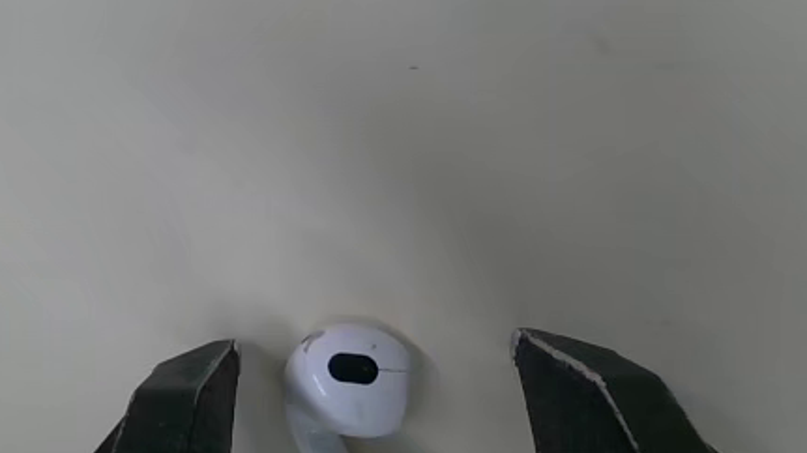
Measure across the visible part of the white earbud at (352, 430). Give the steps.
Physical span ≈ 1.5 cm
Endpoints: (293, 430), (396, 430)
Apparent span = 396 − 293 = 103 px
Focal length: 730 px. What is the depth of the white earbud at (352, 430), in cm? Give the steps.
Distance = focal length × physical span ÷ apparent span = 730 × 1.5 ÷ 103 = 10.6 cm
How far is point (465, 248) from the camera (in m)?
0.099
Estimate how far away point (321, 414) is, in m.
0.100
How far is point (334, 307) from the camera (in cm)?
10.2
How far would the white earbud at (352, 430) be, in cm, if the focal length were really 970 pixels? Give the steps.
Distance = focal length × physical span ÷ apparent span = 970 × 1.5 ÷ 103 = 14.1 cm
